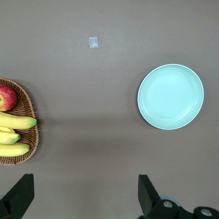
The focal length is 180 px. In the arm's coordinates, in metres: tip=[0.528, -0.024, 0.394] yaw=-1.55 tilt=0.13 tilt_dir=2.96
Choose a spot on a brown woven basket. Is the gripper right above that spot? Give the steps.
Brown woven basket: at (28, 114)
Spot straight below the gripper: (97, 105)
Offset right in the picture: about -0.212 m
Offset up in the picture: about -0.025 m
Picture right, in the arm's axes = (cos(yaw), sin(yaw)) = (cos(-1.55), sin(-1.55)) = (0.021, -1.000)
Picture up, in the arm's axes = (-sin(yaw), cos(yaw)) = (1.000, 0.021)
Move = offset right * picture right + offset up * picture up = -0.212 * (0.021, -1.000) + (-0.025) * (1.000, 0.021) = (-0.029, 0.211) m
Target = tip + move = (0.528, -0.024) + (-0.029, 0.211) = (0.499, 0.187) m
Distance to move = sqrt((-0.029)^2 + 0.211^2) = 0.213 m
Lined up (within 0.02 m)? 0.213 >= 0.02, so no
